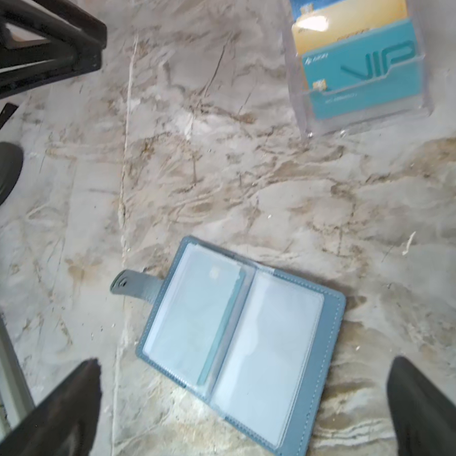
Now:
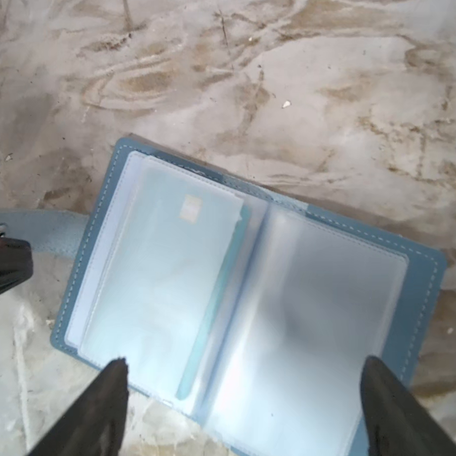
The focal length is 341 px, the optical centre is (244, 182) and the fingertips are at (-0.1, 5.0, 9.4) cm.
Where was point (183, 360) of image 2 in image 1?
[203, 361]
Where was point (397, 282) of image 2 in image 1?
[317, 311]
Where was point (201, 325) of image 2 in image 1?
[214, 340]
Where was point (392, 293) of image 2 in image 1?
[315, 317]
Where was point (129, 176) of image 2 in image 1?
[186, 256]
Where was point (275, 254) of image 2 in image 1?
[256, 298]
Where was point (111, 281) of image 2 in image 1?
[170, 315]
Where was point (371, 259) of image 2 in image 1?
[304, 298]
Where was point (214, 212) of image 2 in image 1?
[226, 274]
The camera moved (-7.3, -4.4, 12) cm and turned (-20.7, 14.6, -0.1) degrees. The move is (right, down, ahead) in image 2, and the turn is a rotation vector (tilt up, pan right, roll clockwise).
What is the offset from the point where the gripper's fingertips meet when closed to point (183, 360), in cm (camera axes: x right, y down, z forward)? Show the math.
In image 1: (203, 361)
Lens distortion: small
With the camera's turn undone = (203, 361) rotated by (20.7, -14.6, 0.1) degrees = (119, 229)
Parallax in y = 229 - 360 = -131 px
Pixels from centre = 229 - 182 = 47 px
Depth = (focal length × move down - pixels from centre × move ahead) / parallax = (341 × (-4.4) - 47 × 12) / (-131) = (-1500.4 - 564) / (-131) = -2064.4 / (-131) = 15.8 cm
Right of the camera ≈ -2.8 cm
Down from the camera ≈ 7.7 cm
From the fingertips = (right, down, depth) - fingertips = (-2.8, 7.7, 15.8) - (-0.1, 5.0, 9.4) = (-2.7, 2.7, 6.4) cm
Is that point where the fingertips would close? no
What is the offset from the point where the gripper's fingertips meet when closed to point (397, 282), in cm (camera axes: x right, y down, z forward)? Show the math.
In image 1: (317, 311)
Lens distortion: small
With the camera's turn undone = (317, 311) rotated by (20.7, -14.6, 0.1) degrees = (226, 180)
Parallax in x = 226 - 397 = -171 px
Pixels from centre = 226 - 244 = -18 px
Depth = (focal length × move right - pixels from centre × move ahead) / parallax = (341 × (-7.3) - (-18) × 12) / (-171) = (-2489.3 - (-216)) / (-171) = -2273.3 / (-171) = 13.3 cm
Right of the camera ≈ 6.0 cm
Down from the camera ≈ 3.7 cm
From the fingertips = (right, down, depth) - fingertips = (6.0, 3.7, 13.3) - (-0.1, 5.0, 9.4) = (6.1, -1.3, 3.9) cm
Is that point where the fingertips would close? no
